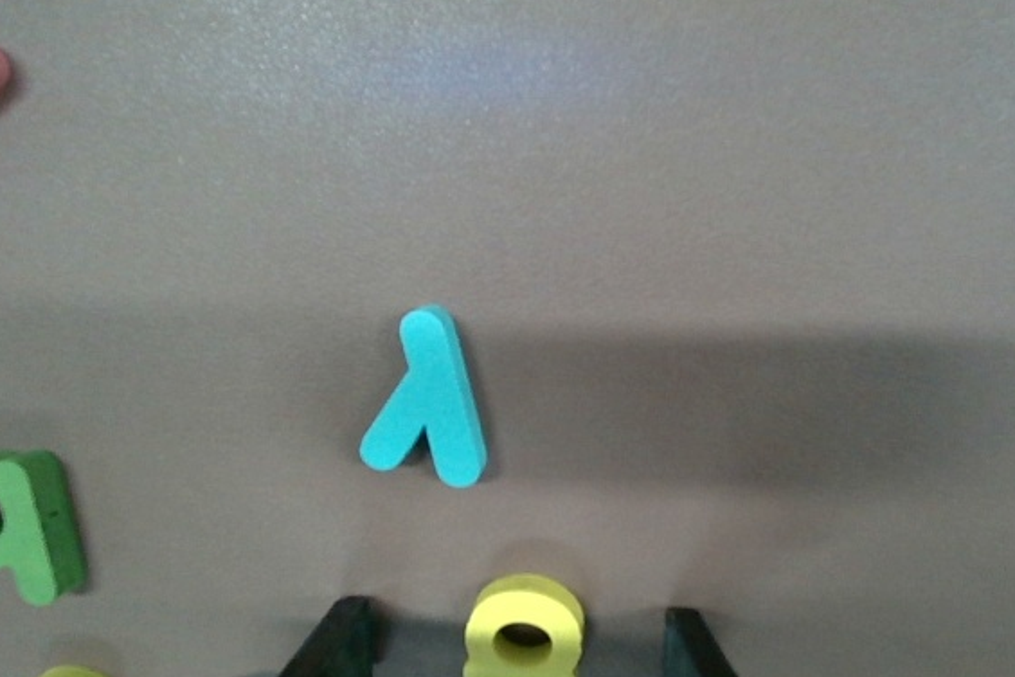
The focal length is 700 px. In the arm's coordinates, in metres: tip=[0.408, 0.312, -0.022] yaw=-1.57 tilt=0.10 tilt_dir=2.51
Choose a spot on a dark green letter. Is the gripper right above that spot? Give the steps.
Dark green letter: pixel (26, 521)
Where the gripper would land: (522, 634)
Gap right in the image ≈ -0.099 m
Gap up in the image ≈ 0.036 m
Image right, in the arm's axes = (cos(yaw), sin(yaw)) = (cos(-1.57), sin(-1.57)) = (0.001, -1.000)
Image up, in the arm's axes = (-sin(yaw), cos(yaw)) = (1.000, 0.001)
Move = gap right × image right + gap up × image up = -0.099 × (0.001, -1.000) + 0.036 × (1.000, 0.001) = (0.036, 0.099) m
Target = tip + move = (0.408, 0.312) + (0.036, 0.099) = (0.444, 0.411) m
Length of the move = √(0.036² + 0.099²) = 0.105 m
Lined up (within 0.02 m)? 0.105 ≥ 0.02, so no
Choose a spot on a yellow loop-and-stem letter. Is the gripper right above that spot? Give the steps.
Yellow loop-and-stem letter: pixel (522, 634)
Where the gripper would land: (522, 634)
Gap right in the image ≈ 0.002 m
Gap up in the image ≈ 0.007 m
Image right, in the arm's axes = (cos(yaw), sin(yaw)) = (cos(-1.57), sin(-1.57)) = (0.001, -1.000)
Image up, in the arm's axes = (-sin(yaw), cos(yaw)) = (1.000, 0.001)
Move = gap right × image right + gap up × image up = 0.002 × (0.001, -1.000) + 0.007 × (1.000, 0.001) = (0.007, -0.002) m
Target = tip + move = (0.408, 0.312) + (0.007, -0.002) = (0.415, 0.310) m
Length of the move = √(0.007² + (-0.002)²) = 0.007 m
Lined up (within 0.02 m)? 0.007 < 0.02, so yes
